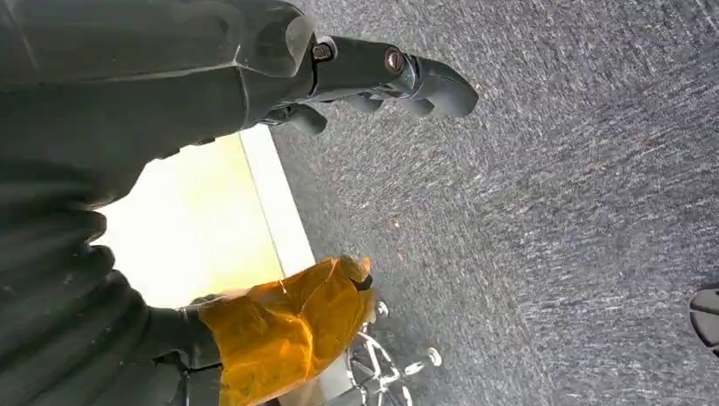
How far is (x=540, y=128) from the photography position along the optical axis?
21.83 inches

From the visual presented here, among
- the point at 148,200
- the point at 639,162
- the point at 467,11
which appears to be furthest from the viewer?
the point at 148,200

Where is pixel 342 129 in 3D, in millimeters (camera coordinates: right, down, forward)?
(-45, -193, 988)

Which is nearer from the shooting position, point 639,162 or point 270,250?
point 639,162

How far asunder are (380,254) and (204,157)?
658 mm

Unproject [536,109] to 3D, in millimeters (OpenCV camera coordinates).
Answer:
(267, -141, 553)

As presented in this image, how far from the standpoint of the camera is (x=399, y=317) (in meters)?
0.924

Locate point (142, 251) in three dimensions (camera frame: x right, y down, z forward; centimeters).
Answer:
(-60.3, 13.5, 104.4)

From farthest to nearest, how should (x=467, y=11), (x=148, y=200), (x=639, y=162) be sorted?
(x=148, y=200) > (x=467, y=11) > (x=639, y=162)

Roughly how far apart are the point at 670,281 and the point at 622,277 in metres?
0.054

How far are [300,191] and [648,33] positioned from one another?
0.988 m

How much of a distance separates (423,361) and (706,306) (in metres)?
0.566

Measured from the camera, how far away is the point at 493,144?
624mm

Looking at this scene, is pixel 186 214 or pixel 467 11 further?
pixel 186 214

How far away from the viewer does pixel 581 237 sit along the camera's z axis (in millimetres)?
532

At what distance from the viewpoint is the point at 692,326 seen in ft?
1.446

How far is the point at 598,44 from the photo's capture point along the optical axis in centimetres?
47.2

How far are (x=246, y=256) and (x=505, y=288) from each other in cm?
80.5

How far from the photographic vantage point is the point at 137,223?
1054 mm

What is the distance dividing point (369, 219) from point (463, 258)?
0.301 metres

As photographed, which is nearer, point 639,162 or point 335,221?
point 639,162

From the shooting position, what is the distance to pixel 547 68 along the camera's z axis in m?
0.530

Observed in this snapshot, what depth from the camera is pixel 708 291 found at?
412mm
